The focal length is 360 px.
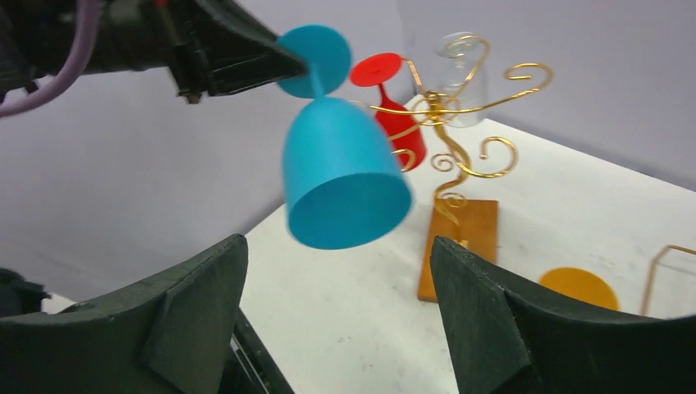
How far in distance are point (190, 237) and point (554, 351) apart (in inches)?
31.73

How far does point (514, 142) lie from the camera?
780mm

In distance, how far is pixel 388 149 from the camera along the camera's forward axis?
230 mm

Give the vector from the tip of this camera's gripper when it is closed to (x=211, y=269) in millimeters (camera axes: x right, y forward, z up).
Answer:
(-39, -39, -5)

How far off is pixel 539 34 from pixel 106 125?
762mm

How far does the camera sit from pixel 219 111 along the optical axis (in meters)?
0.691

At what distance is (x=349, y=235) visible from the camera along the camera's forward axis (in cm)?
24.9

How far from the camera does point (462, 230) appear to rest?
655 millimetres

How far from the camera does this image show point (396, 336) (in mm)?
584

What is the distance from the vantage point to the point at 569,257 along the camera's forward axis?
58.2cm

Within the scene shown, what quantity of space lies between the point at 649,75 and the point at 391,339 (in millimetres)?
574

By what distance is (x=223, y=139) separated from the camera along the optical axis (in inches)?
28.45

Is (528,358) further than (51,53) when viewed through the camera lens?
No

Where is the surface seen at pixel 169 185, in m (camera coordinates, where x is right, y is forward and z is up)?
(-0.344, 0.694, 0.022)

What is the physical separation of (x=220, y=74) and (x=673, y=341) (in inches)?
12.28

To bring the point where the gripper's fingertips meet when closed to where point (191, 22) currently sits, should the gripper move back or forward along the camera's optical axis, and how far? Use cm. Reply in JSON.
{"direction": "forward", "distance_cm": 11.1}

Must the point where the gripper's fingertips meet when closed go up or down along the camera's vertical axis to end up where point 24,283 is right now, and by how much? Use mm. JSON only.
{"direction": "down", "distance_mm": 78}

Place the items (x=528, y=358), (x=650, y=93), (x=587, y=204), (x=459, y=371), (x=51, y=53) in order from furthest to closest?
(x=587, y=204), (x=650, y=93), (x=51, y=53), (x=459, y=371), (x=528, y=358)

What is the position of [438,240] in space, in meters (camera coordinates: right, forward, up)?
(0.038, 0.144, -0.018)

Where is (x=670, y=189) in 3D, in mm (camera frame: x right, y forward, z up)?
(558, 603, 13)

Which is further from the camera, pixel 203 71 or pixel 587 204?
pixel 587 204

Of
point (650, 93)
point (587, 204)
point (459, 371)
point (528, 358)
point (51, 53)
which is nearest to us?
point (528, 358)

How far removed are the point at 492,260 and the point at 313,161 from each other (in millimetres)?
491

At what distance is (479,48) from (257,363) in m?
0.607

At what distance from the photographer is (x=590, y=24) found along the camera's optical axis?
553 millimetres

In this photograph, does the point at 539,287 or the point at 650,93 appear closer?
the point at 539,287

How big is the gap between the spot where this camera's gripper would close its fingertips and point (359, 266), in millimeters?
558
